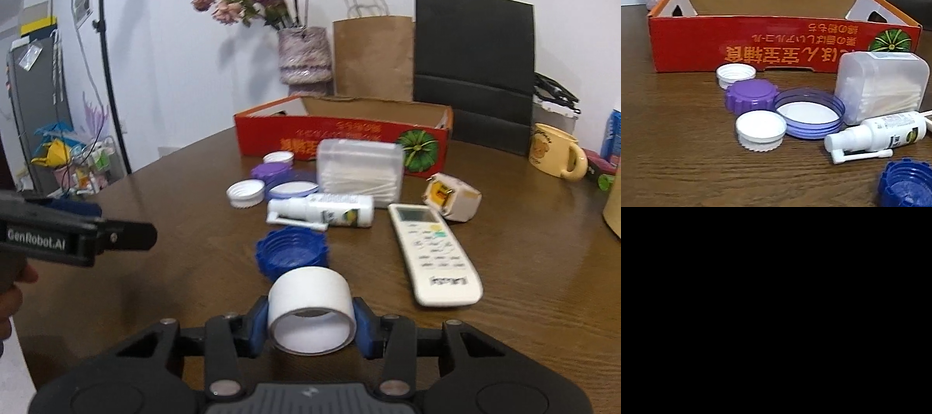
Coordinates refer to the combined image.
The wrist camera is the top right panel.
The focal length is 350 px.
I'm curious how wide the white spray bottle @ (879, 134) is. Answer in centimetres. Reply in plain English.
Width-wise, the white spray bottle @ (879, 134) comes in at 3.3 centimetres.
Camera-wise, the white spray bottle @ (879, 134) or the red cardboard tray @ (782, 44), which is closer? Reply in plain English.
The nearer to the camera, of the white spray bottle @ (879, 134) and the red cardboard tray @ (782, 44), is the white spray bottle.
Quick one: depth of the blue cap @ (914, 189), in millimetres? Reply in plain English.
From the lens, the blue cap @ (914, 189) is about 237 millimetres away.
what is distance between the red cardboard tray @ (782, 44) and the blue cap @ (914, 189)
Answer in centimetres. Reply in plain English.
The real-world distance between the red cardboard tray @ (782, 44) and the blue cap @ (914, 189) is approximately 22.7 centimetres.
